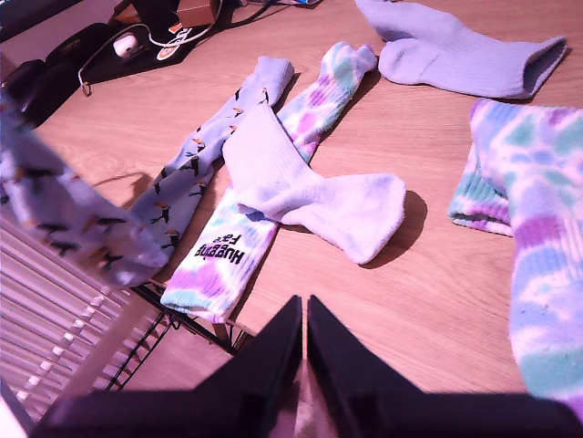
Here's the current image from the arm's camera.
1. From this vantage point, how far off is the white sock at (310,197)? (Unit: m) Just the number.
0.309
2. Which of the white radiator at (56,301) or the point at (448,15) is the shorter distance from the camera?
point at (448,15)
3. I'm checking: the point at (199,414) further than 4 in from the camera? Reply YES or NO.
NO
